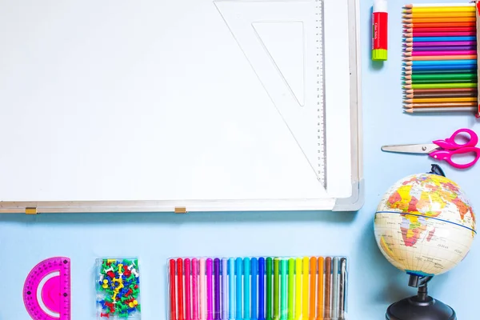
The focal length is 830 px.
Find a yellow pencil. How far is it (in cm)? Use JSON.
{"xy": [440, 100], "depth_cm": 129.9}
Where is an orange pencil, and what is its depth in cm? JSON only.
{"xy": [439, 20], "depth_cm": 129.6}
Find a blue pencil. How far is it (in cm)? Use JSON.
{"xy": [439, 39], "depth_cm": 129.5}
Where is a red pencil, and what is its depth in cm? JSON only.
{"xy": [439, 34], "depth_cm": 129.6}
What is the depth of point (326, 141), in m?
1.299
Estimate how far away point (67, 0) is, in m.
1.306
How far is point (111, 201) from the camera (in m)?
1.307
